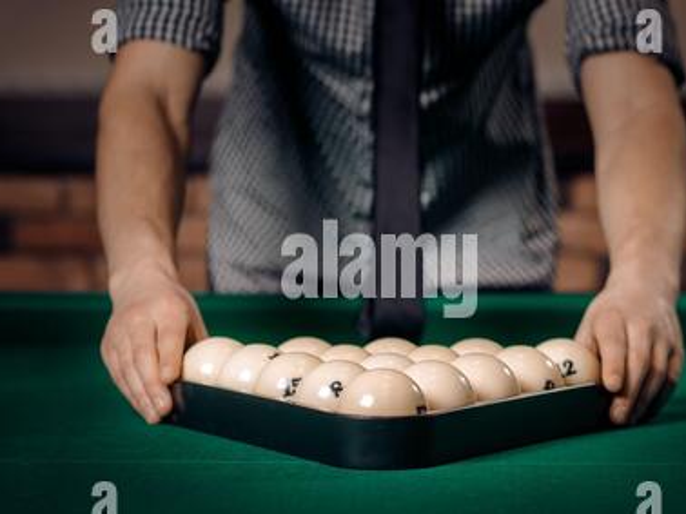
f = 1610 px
| the billiard ball at (382, 395) depth from viewpoint | 1.3 metres |
| proximity winner pixel (661, 267) vs pixel (654, 0) | Pixel (661, 267) |
| pixel (284, 327) z distance from camera | 1.9 metres |
| pixel (521, 440) z-depth | 1.4 metres |
| spatial distance the billiard ball at (382, 395) to pixel (661, 267) | 0.4 metres |
